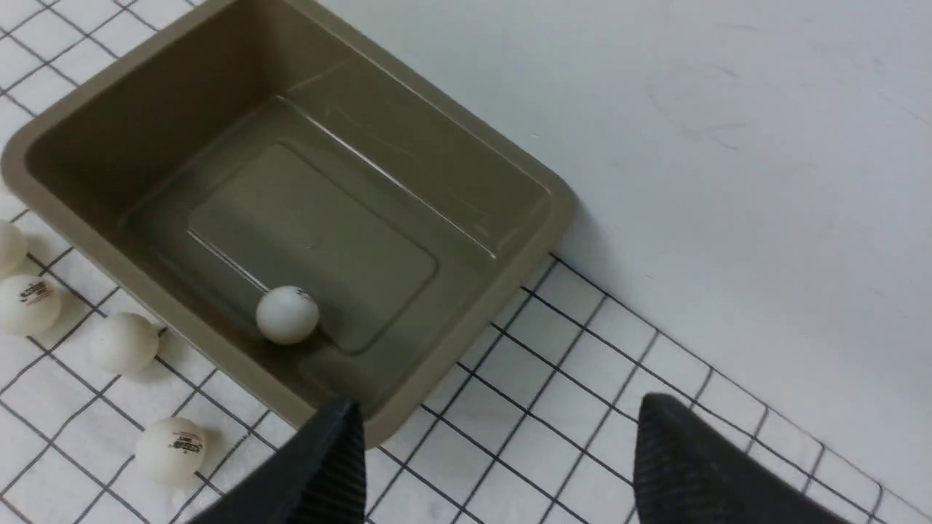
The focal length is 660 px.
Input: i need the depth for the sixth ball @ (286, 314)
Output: I'd say 44.2 centimeters.
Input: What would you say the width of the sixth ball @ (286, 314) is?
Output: I'd say 4.1 centimeters.
